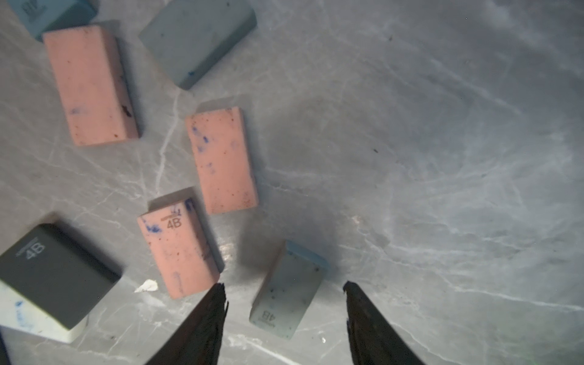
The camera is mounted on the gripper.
The distance separating the grey-blue eraser at pixel (288, 292) from the fingertips is 12 millimetres.
